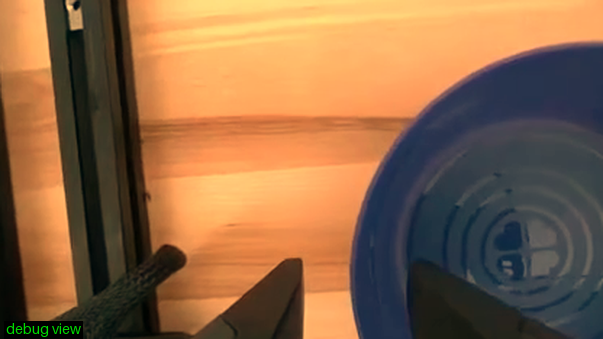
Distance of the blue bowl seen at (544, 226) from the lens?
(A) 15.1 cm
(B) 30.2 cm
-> (A) 15.1 cm
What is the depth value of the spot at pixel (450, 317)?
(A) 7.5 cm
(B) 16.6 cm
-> (A) 7.5 cm
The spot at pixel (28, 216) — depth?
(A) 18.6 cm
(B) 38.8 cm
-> (A) 18.6 cm
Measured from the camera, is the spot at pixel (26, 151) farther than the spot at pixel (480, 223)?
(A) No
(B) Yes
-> (B) Yes
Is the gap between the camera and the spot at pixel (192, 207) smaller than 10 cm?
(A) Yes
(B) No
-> (B) No
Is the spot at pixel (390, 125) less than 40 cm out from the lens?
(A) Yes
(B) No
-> (A) Yes
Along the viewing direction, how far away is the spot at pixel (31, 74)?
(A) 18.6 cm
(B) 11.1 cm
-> (A) 18.6 cm
